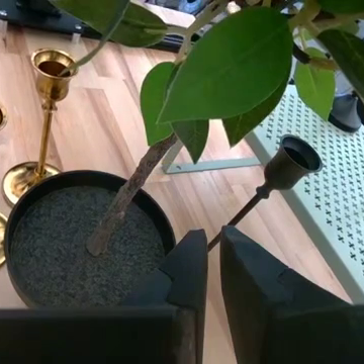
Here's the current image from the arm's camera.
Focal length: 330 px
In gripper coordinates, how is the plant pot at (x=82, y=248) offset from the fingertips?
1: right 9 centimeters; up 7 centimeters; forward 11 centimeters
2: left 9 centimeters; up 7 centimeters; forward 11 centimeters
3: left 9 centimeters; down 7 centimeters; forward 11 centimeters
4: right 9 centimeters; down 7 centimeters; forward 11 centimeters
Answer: 3
